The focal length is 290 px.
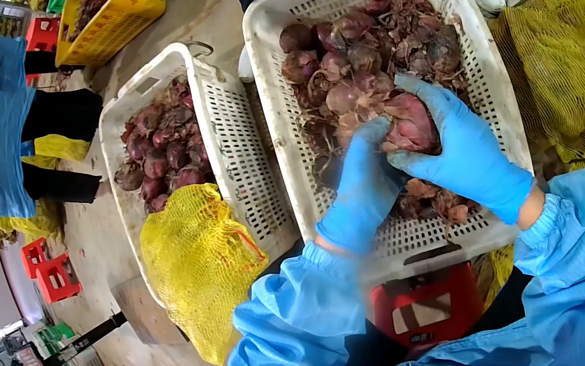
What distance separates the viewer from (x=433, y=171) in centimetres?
24.3

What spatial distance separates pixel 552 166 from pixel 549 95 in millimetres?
304

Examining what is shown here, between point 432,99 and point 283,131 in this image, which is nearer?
point 432,99

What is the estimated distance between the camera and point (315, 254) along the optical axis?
30.2 centimetres

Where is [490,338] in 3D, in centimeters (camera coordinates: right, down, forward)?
(28.0, 24.5, 30.6)

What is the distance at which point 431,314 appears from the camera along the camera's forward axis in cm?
72.3

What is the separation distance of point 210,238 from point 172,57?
0.420 m

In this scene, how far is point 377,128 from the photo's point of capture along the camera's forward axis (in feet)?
0.820

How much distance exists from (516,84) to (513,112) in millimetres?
191

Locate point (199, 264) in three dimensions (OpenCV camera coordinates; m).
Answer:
(-0.198, 0.165, 0.556)

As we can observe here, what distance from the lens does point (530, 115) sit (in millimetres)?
446

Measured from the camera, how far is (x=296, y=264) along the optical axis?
30.8 cm

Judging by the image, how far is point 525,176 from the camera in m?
0.208

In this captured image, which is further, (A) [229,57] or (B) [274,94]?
(A) [229,57]

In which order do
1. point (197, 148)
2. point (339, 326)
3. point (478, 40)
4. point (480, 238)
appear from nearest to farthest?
point (339, 326) → point (478, 40) → point (480, 238) → point (197, 148)

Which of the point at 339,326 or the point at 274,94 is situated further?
the point at 274,94

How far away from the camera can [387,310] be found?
0.649 metres

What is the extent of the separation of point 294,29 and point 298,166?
314 millimetres

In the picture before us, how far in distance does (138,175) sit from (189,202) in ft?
0.868

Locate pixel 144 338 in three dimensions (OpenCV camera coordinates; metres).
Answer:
(-0.767, 0.749, 1.116)

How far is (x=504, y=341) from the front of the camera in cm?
28.4

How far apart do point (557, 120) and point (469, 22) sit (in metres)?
0.277

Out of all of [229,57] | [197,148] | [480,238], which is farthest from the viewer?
[229,57]
